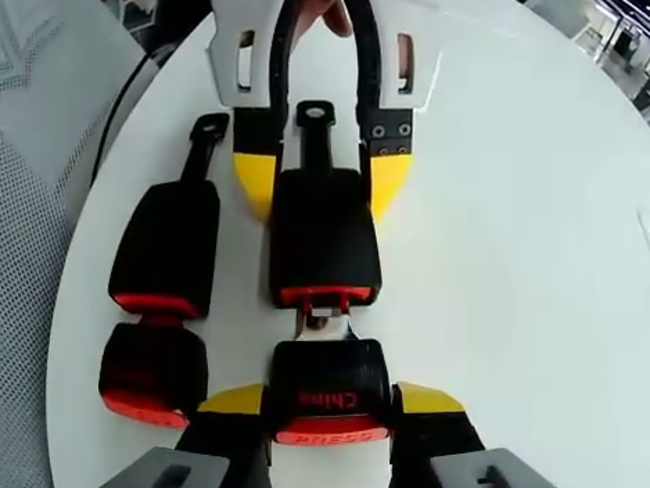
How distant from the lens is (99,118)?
0.196 meters

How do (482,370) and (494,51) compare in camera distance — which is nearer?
(482,370)

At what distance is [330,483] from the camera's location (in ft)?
0.335

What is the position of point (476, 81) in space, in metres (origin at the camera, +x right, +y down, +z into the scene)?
(0.178, -0.196, 0.276)

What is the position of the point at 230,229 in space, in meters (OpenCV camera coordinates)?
(-0.053, -0.009, 0.161)

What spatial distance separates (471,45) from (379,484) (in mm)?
520

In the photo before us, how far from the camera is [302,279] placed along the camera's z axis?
122 mm

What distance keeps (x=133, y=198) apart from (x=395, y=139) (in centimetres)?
17.0

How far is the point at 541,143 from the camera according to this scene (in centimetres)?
23.8

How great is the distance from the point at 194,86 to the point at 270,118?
0.187 meters

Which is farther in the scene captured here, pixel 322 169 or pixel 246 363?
pixel 322 169

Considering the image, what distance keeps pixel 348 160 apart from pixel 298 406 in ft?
0.497

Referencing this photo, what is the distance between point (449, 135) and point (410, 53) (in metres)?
0.136

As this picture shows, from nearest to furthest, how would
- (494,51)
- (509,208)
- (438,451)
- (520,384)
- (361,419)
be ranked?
(438,451) < (361,419) < (520,384) < (509,208) < (494,51)

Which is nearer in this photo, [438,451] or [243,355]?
[438,451]

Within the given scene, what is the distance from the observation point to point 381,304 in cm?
14.7

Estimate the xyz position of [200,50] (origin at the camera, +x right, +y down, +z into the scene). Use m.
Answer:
(-0.150, -0.241, 0.280)

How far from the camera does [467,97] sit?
254mm

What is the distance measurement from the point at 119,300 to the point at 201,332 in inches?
1.76

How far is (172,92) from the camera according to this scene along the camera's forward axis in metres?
0.234

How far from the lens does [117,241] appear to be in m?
0.154

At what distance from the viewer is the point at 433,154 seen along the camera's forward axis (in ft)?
0.668

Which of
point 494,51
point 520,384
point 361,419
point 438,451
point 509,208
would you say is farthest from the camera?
point 494,51
